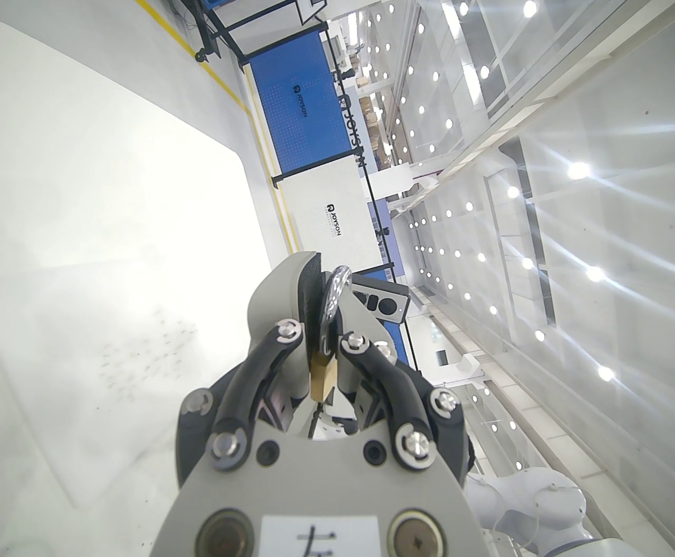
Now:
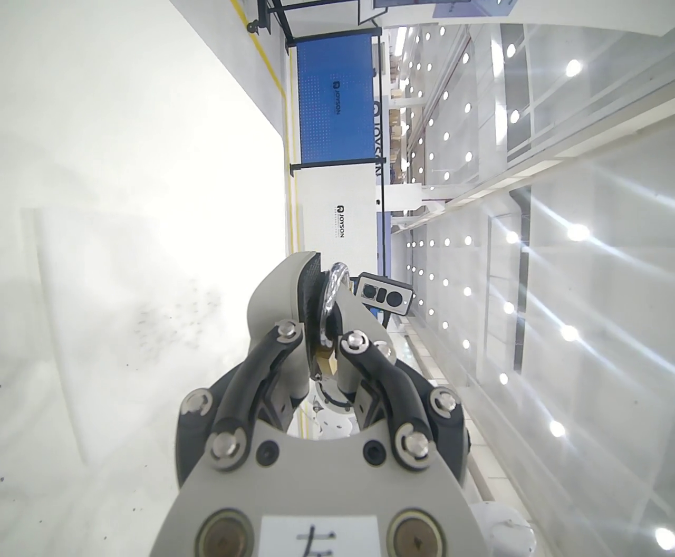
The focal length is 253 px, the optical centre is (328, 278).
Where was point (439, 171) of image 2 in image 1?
[423, 145]
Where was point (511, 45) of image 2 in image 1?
[463, 4]
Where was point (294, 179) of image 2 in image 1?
[279, 190]
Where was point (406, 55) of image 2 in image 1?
[362, 42]
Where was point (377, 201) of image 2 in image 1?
[366, 192]
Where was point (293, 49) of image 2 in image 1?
[247, 66]
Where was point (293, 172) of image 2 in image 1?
[276, 184]
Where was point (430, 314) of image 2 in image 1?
[450, 289]
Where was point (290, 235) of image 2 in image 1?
[288, 243]
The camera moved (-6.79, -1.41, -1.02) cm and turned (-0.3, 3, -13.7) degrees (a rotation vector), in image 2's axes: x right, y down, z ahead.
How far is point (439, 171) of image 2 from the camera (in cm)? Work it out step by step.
Same point in image 1: (423, 145)
Lens distortion: small
With the camera's turn undone = (423, 145) rotated by (0.3, -3, 13.7) degrees = (437, 170)
Parallax in x = 437 - 439 = -2 px, too small to triangulate
Estimated depth ~ 711.1 cm
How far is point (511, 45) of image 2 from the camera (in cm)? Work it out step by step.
Same point in image 1: (463, 4)
Lens distortion: too large to triangulate
Estimated depth ~ 481.9 cm
